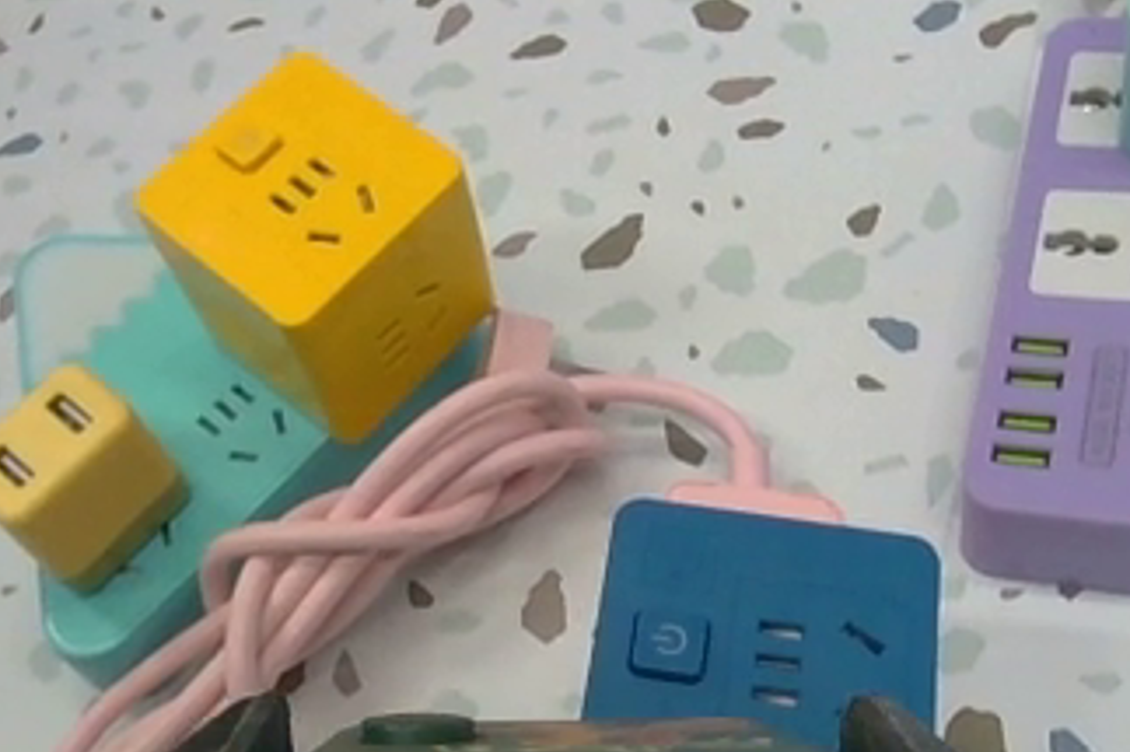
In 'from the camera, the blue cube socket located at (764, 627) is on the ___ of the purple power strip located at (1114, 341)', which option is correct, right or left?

Left

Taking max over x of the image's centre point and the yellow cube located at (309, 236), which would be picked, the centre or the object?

The centre

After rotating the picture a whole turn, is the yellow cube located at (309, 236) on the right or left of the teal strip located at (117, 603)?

Right

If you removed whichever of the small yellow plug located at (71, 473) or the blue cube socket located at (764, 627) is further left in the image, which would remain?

The blue cube socket

